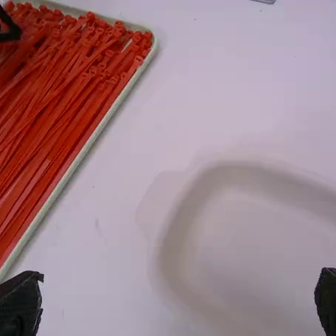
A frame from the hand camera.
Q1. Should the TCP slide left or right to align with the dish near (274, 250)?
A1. right

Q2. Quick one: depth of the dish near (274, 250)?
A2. around 24.7 cm

